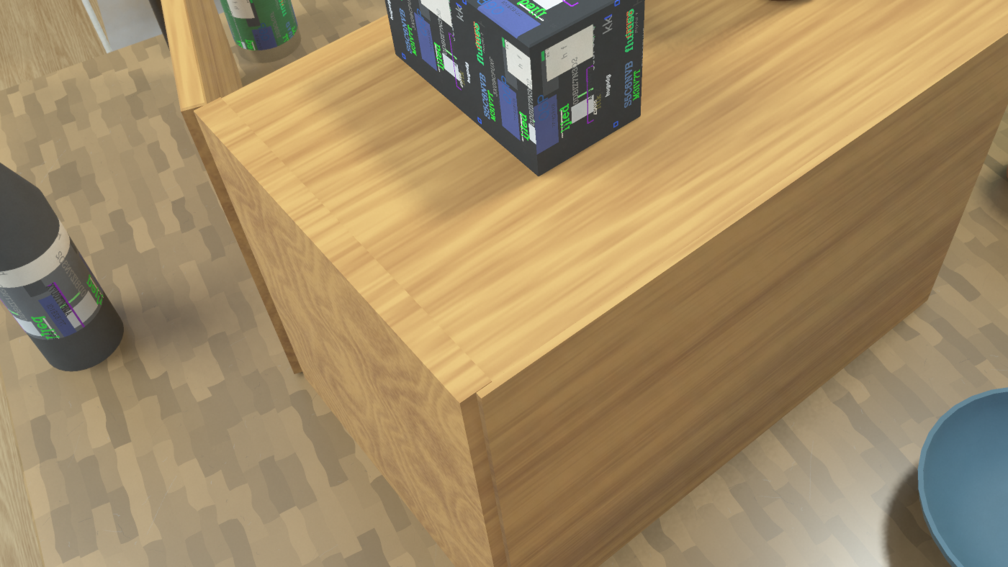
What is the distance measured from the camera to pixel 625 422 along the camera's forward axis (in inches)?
19.31

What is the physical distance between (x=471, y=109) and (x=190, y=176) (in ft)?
1.471

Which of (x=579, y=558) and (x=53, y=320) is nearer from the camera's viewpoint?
(x=579, y=558)

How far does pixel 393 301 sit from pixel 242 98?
169mm

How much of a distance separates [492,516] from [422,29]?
0.787 ft

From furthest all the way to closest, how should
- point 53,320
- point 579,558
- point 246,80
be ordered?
1. point 246,80
2. point 53,320
3. point 579,558

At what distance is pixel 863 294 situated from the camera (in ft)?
1.992

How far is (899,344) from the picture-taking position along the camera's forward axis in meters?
0.684

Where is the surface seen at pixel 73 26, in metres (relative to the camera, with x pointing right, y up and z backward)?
(-0.953, 0.569, -2.171)

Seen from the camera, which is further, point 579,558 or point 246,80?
point 246,80

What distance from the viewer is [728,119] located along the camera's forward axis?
1.565 feet

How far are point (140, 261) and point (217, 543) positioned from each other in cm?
27.0

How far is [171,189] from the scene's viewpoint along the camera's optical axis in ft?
2.764

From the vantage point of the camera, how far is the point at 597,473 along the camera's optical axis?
1.667 feet

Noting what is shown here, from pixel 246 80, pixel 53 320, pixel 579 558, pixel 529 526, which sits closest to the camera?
pixel 529 526

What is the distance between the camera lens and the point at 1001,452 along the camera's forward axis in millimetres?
614

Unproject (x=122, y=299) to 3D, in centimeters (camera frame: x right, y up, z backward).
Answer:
(-29.9, -1.3, -76.7)

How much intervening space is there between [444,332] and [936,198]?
0.342m

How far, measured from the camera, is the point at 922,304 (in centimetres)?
70.3

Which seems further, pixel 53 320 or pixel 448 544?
pixel 53 320

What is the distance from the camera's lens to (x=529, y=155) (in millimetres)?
457

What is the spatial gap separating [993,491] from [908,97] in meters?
0.275

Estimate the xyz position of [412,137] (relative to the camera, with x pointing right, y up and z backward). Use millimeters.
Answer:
(-46, 73, -487)
